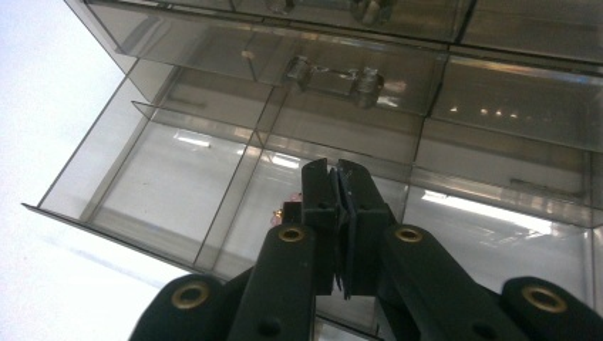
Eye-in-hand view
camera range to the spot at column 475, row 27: 3.2 inches.
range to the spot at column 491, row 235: 5.1 inches.
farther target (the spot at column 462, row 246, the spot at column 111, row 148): The spot at column 111, row 148.
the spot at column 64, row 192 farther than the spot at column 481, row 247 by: 1.5 inches.
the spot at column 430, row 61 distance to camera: 3.7 inches.
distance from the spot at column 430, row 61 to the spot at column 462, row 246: 3.1 inches.
